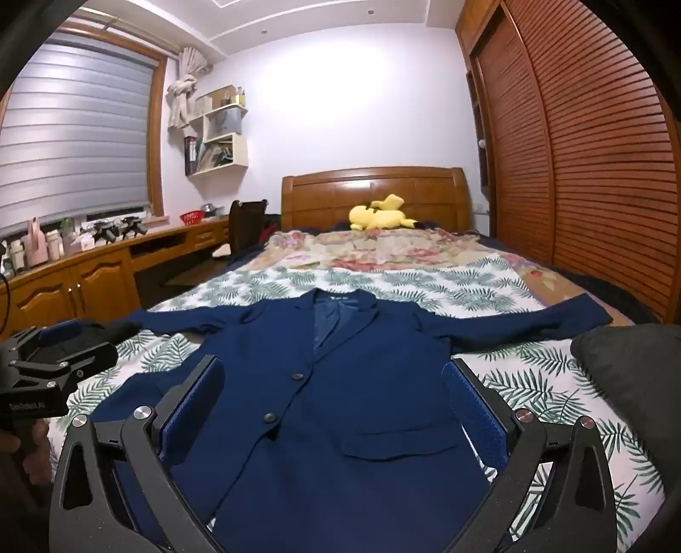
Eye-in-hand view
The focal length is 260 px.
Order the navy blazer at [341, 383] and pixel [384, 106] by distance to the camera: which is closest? Should be the navy blazer at [341, 383].
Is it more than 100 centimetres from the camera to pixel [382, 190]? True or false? true
